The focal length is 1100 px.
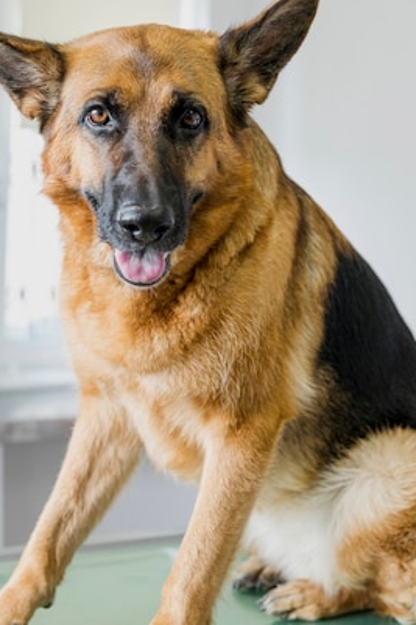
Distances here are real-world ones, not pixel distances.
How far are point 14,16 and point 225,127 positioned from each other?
7.99ft

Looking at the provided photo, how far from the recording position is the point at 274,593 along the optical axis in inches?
59.5

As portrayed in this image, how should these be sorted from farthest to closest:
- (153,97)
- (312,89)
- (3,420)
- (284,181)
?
(312,89), (3,420), (284,181), (153,97)

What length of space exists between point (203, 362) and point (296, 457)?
0.76 ft

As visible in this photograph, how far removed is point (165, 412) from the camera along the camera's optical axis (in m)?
1.30

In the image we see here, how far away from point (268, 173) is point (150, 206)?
26 cm

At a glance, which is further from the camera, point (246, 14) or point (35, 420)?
point (246, 14)

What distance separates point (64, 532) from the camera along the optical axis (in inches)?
54.1

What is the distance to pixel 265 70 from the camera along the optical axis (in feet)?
4.13

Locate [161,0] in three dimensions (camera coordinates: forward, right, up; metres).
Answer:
(3.75, -0.16, 1.07)

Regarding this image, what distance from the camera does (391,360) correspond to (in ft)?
4.81

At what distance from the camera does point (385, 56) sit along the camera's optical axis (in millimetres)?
3087

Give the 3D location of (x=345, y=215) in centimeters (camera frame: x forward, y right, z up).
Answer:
(333, 41, 29)

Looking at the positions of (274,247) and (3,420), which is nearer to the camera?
(274,247)

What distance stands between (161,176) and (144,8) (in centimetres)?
274

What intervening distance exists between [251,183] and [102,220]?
8.2 inches

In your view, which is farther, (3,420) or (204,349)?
(3,420)

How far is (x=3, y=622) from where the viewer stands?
1.29 m

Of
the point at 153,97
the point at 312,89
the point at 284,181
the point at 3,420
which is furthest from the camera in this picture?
the point at 312,89

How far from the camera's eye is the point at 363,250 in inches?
126

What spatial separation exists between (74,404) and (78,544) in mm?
1828

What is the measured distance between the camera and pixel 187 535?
1.25m

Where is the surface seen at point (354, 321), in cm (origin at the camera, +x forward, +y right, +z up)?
(143, 19, -1)
